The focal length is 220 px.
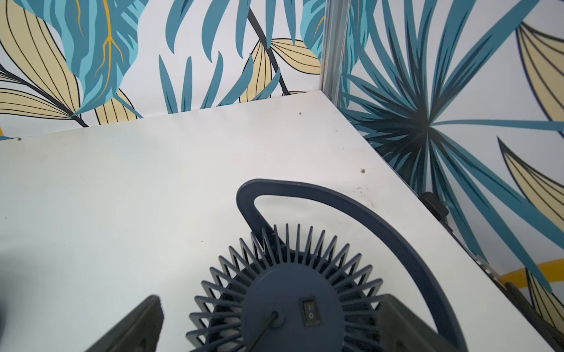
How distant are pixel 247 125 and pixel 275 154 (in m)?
0.10

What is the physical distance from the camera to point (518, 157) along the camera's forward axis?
8.68 inches

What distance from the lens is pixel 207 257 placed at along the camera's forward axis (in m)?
0.23

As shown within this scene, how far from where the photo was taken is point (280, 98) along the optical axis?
1.584 feet

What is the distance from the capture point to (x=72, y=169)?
33.3 cm

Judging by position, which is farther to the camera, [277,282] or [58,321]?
[58,321]

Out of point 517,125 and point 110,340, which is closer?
point 110,340

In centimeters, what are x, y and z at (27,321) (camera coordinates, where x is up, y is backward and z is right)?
(-12.2, -18.5, -22.9)

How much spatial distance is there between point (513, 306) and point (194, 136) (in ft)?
1.42

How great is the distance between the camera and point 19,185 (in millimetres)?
308

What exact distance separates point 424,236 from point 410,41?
23.9 centimetres

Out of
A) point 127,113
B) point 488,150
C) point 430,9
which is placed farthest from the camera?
point 127,113

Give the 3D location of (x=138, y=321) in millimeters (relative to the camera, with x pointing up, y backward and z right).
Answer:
(-48, -75, -51)

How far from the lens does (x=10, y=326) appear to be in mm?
182

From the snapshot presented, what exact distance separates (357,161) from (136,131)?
0.40 metres

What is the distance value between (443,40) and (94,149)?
0.53m

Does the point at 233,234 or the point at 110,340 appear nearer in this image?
the point at 110,340

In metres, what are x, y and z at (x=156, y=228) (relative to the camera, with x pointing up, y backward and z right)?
(-0.058, -0.254, -0.149)

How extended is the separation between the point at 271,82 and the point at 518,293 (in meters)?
0.49

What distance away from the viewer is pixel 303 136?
14.99 inches

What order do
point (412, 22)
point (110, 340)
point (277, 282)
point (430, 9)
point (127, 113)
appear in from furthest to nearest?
point (127, 113)
point (412, 22)
point (430, 9)
point (277, 282)
point (110, 340)

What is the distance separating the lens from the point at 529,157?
0.697 ft

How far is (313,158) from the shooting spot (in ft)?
1.12
